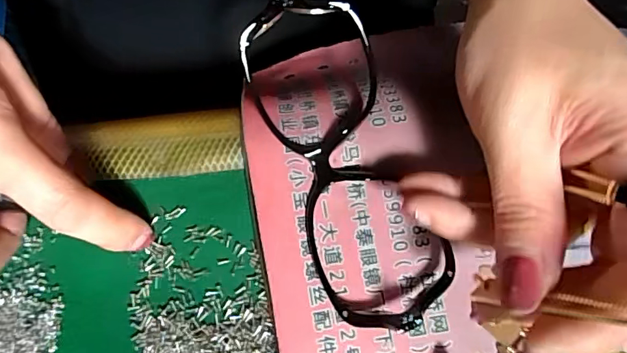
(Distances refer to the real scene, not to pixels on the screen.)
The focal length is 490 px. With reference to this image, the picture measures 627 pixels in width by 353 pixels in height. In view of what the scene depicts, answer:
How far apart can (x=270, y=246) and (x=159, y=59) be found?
8.22 inches

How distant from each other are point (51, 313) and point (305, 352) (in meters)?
0.113

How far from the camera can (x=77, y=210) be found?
0.560 feet

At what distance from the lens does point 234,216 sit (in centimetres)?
22.4

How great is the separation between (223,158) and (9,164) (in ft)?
0.290

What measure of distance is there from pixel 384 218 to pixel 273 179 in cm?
5.4

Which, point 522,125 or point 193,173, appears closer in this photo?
point 522,125

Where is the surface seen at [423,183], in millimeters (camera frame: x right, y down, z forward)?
(43, 2, 196)

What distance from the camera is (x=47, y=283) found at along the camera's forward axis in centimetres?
21.4

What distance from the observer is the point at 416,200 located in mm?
191

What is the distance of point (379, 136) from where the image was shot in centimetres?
22.7

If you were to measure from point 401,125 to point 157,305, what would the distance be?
137mm

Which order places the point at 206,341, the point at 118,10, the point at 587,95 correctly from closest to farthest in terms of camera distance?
the point at 587,95, the point at 206,341, the point at 118,10

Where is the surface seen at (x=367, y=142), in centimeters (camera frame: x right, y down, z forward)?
(2.5, -1.6, 22.6)

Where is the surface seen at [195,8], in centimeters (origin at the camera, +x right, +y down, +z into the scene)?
(-8.0, -11.4, 32.3)

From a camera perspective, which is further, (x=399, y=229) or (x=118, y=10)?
(x=118, y=10)

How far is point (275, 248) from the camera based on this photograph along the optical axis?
213 millimetres

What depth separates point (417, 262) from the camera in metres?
0.221

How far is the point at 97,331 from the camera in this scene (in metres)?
0.212

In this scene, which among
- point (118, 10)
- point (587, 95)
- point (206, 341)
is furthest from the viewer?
point (118, 10)

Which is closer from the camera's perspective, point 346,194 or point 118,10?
point 346,194

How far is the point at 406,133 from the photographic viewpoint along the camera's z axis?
8.97 inches

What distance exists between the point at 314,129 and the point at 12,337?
159 millimetres
